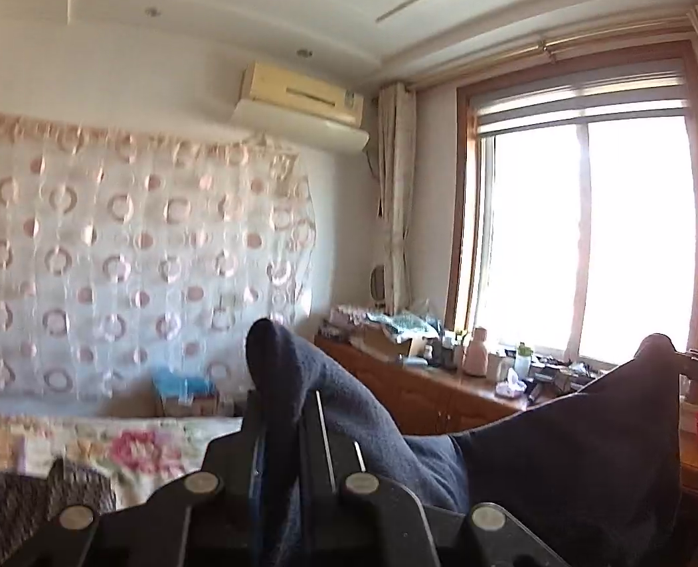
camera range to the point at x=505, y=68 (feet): 6.7
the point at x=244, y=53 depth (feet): 7.2
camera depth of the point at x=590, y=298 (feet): 5.8
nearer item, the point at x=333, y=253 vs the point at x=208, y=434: point at x=208, y=434
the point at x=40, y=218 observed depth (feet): 5.3
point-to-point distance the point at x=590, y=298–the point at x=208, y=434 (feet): 6.0
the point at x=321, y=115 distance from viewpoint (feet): 7.6
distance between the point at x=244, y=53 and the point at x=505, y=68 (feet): 5.2
